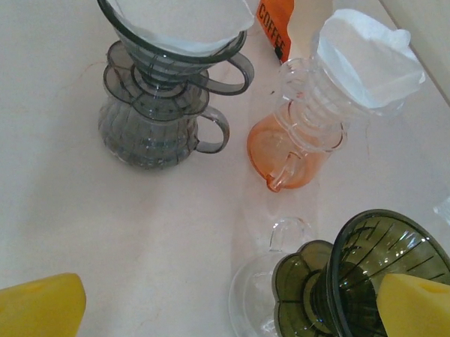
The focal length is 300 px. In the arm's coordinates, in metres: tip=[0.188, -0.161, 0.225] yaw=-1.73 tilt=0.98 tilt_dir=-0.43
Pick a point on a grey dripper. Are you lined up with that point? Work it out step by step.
Grey dripper: at (166, 82)
Spot straight below the gripper: (147, 318)
Error right in the image ≈ -0.020 m (measured in the arm's xy plane; from this camera angle, the point appears right of the landing spot)
Error up in the image ≈ 0.166 m
Image right, in the arm's axes = (cos(yaw), sin(yaw)) = (cos(-1.73), sin(-1.73)) = (-0.159, -0.987)
Image up, in the arm's axes = (-sin(yaw), cos(yaw)) = (0.987, -0.159)
Move = error right × image right + error up × image up = -0.020 × (-0.159, -0.987) + 0.166 × (0.987, -0.159) = (0.167, -0.007) m
New position = tip + move = (0.188, -0.161) + (0.167, -0.007) = (0.355, -0.168) m
Distance to move = √(0.167² + (-0.007)²) = 0.167 m
Lined up (within 0.02 m)? 0.167 ≥ 0.02, so no
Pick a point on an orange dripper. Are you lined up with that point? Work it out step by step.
Orange dripper: at (301, 142)
Spot straight below the gripper: (147, 318)
Error right in the image ≈ 0.126 m
Error up in the image ≈ 0.162 m
Image right, in the arm's axes = (cos(yaw), sin(yaw)) = (cos(-1.73), sin(-1.73)) = (-0.159, -0.987)
Image up, in the arm's axes = (-sin(yaw), cos(yaw)) = (0.987, -0.159)
Move = error right × image right + error up × image up = 0.126 × (-0.159, -0.987) + 0.162 × (0.987, -0.159) = (0.140, -0.150) m
New position = tip + move = (0.188, -0.161) + (0.140, -0.150) = (0.328, -0.311) m
Distance to move = √(0.140² + (-0.150)²) = 0.205 m
Lined up (within 0.02 m)? 0.205 ≥ 0.02, so no
